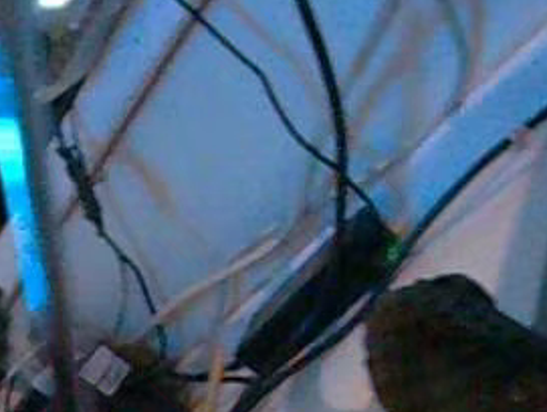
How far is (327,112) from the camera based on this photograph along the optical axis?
53.2 cm

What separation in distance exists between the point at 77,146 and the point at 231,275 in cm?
15.8

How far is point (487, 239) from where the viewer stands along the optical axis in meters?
0.420

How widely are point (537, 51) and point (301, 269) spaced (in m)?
0.217

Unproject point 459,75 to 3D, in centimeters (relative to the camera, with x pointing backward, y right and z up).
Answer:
(-49.7, 10.7, 7.6)

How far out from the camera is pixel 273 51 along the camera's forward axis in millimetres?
524

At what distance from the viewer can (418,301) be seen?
100mm

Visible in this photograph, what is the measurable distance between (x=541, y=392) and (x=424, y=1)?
16.74 inches

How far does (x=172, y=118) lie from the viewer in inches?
22.99

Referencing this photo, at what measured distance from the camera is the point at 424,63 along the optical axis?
0.500 m

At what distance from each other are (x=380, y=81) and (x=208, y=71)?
0.115m

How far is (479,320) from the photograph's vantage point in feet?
0.299

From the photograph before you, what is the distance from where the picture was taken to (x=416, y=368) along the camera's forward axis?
0.091 metres

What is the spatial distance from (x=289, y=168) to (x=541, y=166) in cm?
19.0

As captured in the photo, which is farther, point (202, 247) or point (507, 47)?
point (202, 247)

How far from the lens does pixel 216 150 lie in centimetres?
58.7

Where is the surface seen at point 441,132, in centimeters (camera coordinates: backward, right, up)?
(-51.3, 10.0, 4.5)

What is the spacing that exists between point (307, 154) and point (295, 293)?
9.7 centimetres

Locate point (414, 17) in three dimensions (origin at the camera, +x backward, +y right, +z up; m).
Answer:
(-0.485, 0.079, 0.108)
